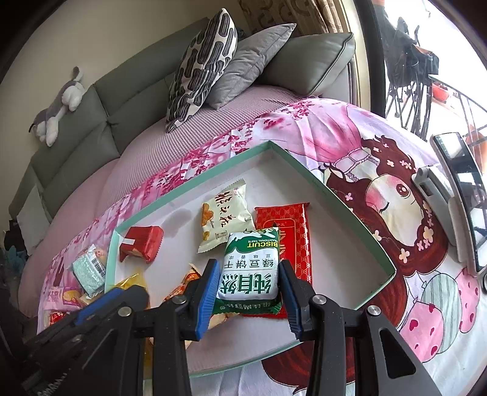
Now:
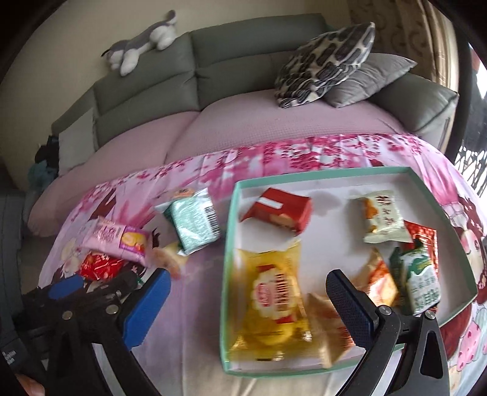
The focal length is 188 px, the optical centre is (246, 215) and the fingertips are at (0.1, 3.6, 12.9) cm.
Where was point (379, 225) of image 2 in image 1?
[212, 229]
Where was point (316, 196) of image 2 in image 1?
[172, 218]
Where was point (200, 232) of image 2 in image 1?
[94, 279]
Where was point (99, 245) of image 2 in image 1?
[52, 305]
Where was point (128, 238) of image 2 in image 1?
[66, 295]
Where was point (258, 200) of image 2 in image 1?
[123, 241]
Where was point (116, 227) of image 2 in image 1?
[58, 289]
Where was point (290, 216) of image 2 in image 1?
[137, 249]
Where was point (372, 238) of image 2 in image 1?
[205, 246]
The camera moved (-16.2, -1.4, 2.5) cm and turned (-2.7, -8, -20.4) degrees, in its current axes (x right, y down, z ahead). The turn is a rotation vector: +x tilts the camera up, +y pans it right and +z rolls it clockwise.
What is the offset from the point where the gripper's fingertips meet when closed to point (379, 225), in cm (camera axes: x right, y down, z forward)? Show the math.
Same point in image 1: (212, 229)
Lens distortion: too large to triangulate
Depth ~ 17.6 cm
Right of the camera ~ 15.2 cm
Down from the camera ~ 1.2 cm
Offset = (right, down, depth) - fingertips = (15.2, 1.2, 17.6) - (0.1, 3.6, 12.9) = (15.1, -2.4, 4.7) cm
If I closed now, would that point be between the fingertips? no
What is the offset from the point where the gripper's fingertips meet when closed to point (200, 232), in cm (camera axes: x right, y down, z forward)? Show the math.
Same point in image 1: (94, 279)
Lens distortion: too large to triangulate
Depth ~ 20.5 cm
Right of the camera ~ -5.2 cm
Down from the camera ~ 2.0 cm
Offset = (right, down, depth) - fingertips = (-5.2, 2.0, 20.5) - (0.1, 3.6, 12.9) = (-5.3, -1.6, 7.6) cm
If I closed now, would that point be between the fingertips? no
